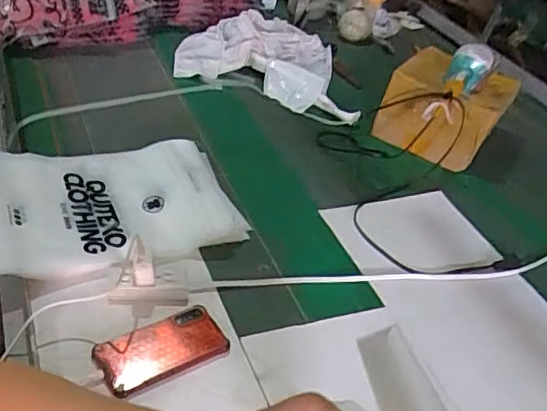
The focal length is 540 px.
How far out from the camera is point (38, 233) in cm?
76.4

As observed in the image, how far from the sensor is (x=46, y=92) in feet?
3.66

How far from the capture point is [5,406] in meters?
0.34

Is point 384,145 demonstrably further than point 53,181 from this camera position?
Yes

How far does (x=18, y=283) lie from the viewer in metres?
0.70

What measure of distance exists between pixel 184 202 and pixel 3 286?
31.4 cm

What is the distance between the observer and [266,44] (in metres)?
1.32

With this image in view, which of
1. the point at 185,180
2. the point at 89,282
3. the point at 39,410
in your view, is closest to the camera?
the point at 39,410

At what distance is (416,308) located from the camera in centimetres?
83.1

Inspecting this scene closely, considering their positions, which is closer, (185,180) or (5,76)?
(185,180)

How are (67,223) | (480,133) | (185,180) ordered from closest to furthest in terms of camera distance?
(67,223) < (185,180) < (480,133)

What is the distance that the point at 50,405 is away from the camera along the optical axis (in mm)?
341

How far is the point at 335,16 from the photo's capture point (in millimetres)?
1634

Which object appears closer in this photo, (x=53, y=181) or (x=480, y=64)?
(x=53, y=181)

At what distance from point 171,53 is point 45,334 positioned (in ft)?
2.66

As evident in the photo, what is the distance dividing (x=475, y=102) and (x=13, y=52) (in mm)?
974

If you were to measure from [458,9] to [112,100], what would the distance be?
6.592 feet

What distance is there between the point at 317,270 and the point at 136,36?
2.598 ft

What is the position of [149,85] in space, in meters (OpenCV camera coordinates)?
(-0.277, -0.262, 1.208)

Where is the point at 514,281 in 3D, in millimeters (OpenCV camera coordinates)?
(373, 123, 894)

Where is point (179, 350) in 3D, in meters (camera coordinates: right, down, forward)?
(-0.120, 0.184, 0.667)

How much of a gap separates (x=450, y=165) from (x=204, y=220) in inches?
20.47

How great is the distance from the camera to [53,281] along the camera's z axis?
2.338 ft
